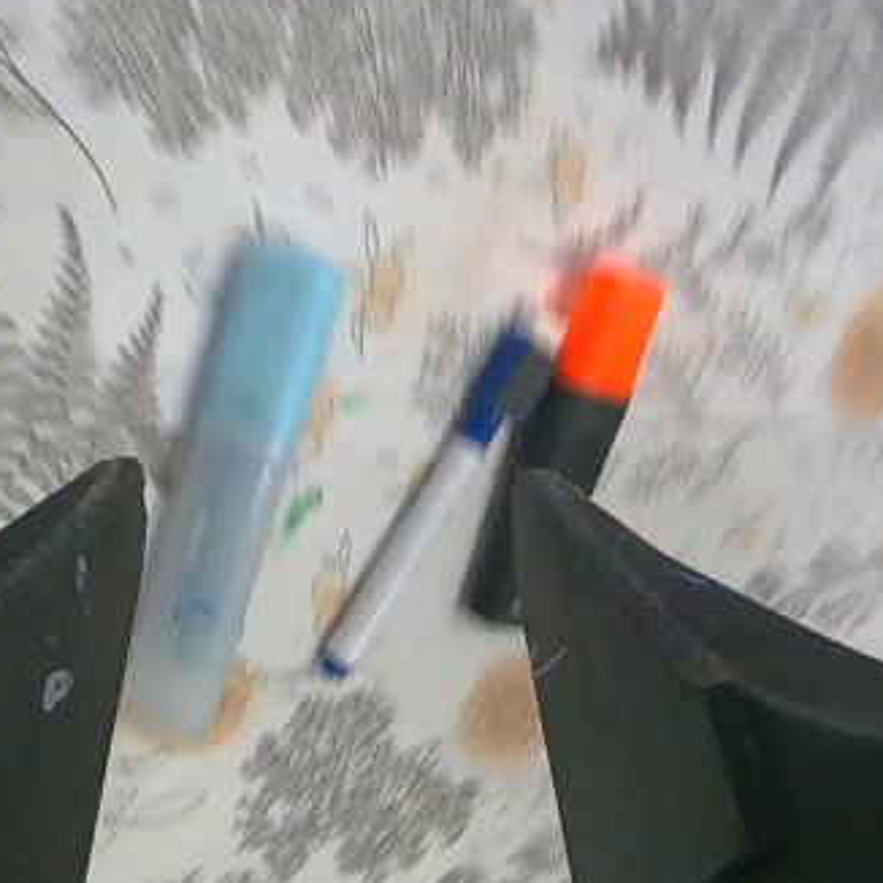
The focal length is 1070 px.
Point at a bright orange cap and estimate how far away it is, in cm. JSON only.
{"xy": [616, 307], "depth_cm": 28.1}
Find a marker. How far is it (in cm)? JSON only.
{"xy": [513, 375], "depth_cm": 27.5}
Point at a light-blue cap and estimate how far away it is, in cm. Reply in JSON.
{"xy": [285, 288], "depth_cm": 24.3}
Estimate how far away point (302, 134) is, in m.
0.246
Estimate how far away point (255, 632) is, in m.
0.274
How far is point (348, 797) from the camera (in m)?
0.302
